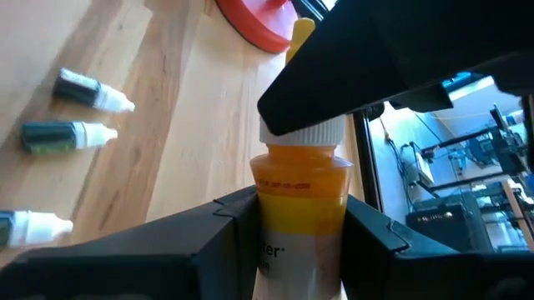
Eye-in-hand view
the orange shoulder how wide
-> 0.015 m
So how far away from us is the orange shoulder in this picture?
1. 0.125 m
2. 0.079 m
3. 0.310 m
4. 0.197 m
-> 2
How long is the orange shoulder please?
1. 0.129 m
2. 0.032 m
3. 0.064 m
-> 2
